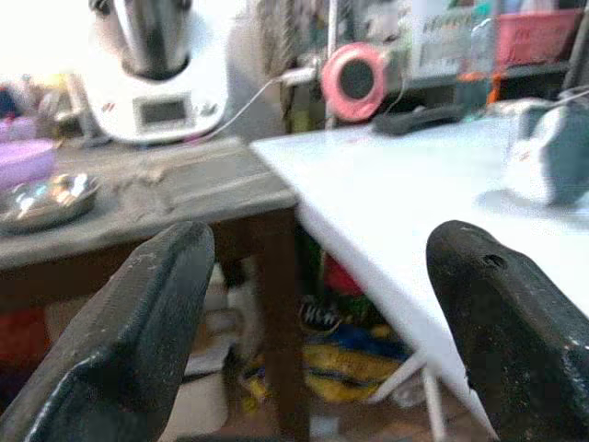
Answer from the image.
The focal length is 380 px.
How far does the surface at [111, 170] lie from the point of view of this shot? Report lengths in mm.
691mm
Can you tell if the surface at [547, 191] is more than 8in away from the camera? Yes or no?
yes
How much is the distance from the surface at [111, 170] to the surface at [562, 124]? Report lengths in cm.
68.4cm
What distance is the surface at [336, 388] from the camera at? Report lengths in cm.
87.6cm
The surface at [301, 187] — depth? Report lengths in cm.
53.9cm
